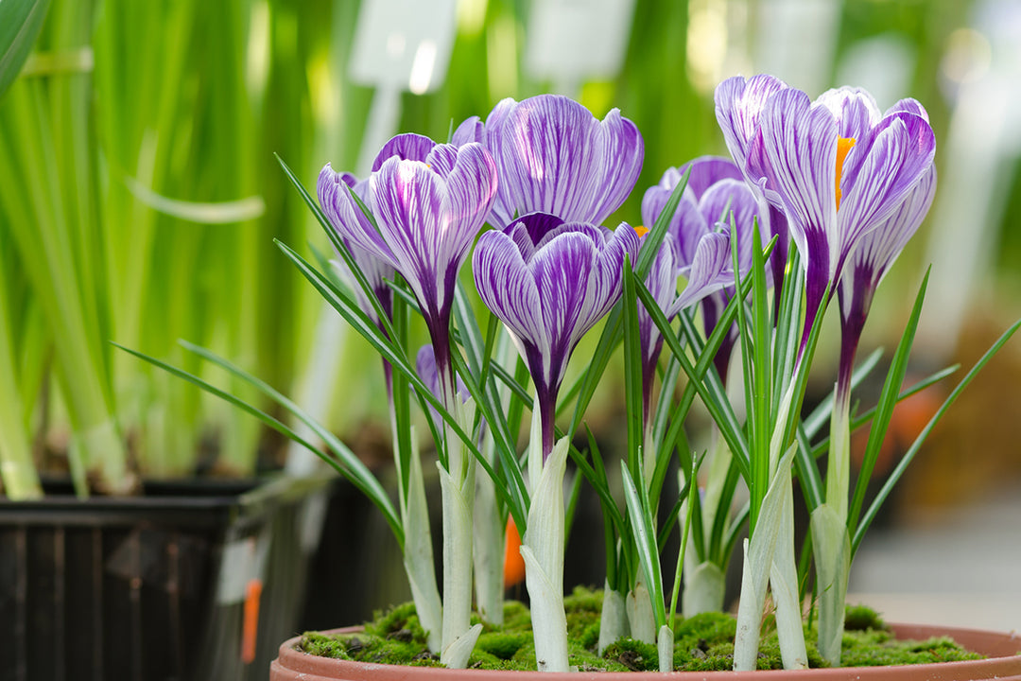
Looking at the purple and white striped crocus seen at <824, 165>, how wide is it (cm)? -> 4.3
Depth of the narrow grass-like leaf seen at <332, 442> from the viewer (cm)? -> 40.1
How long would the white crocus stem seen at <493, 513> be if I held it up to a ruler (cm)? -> 7.3
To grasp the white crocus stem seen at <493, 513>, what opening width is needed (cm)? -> 0.7
